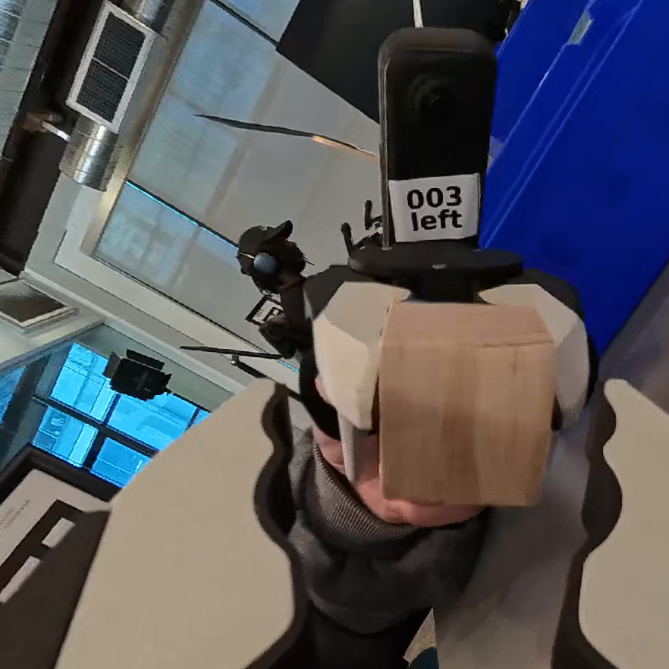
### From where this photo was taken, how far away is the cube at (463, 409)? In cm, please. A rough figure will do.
13

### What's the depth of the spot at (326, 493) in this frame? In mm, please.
334

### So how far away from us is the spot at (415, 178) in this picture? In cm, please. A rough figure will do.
27

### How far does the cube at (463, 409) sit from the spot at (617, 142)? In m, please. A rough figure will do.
0.28

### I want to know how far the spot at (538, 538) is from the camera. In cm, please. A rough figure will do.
32

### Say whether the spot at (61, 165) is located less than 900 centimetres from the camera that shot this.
Yes

